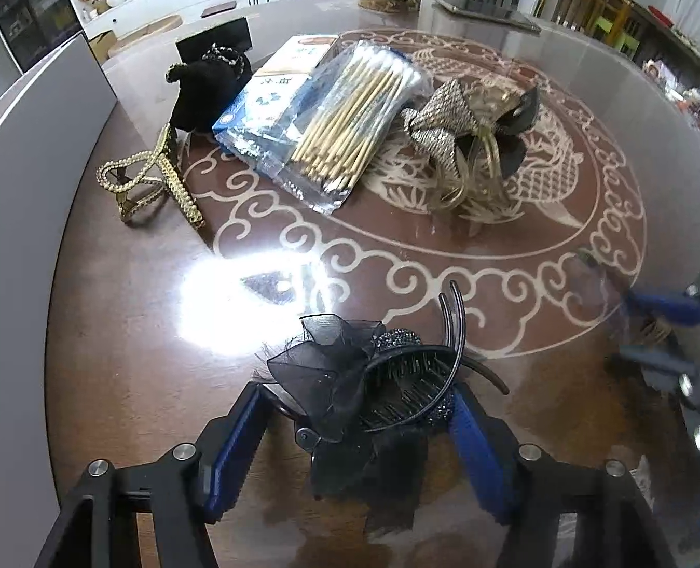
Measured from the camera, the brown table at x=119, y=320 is 5.7 in away.
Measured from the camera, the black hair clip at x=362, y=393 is 3.8 in away.
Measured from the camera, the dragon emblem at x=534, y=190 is 7.0 in away.
